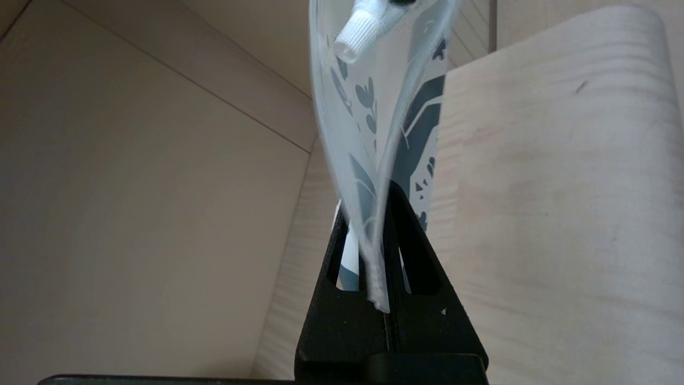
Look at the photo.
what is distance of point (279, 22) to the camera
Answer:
45.7 cm
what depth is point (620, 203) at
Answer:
20.6 cm
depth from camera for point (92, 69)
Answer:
34.3 cm
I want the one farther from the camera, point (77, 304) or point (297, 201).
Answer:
point (297, 201)
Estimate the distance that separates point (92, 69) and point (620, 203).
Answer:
45.5 cm
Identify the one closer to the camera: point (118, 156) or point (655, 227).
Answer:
point (655, 227)
